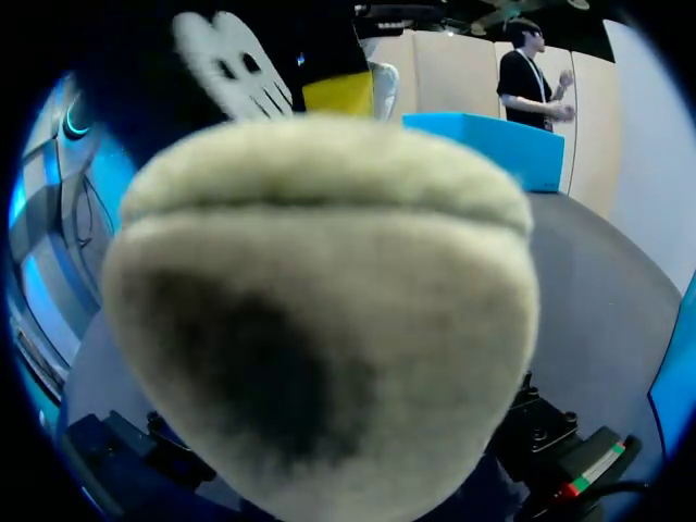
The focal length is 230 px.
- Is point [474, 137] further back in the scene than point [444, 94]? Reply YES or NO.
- NO
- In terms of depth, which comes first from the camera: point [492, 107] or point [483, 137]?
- point [483, 137]
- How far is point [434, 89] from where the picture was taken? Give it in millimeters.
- approximately 1526 millimetres
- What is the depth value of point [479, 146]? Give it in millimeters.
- approximately 318 millimetres
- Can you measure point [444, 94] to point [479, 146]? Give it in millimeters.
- approximately 1900 millimetres
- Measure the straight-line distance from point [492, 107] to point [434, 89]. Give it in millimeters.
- approximately 597 millimetres
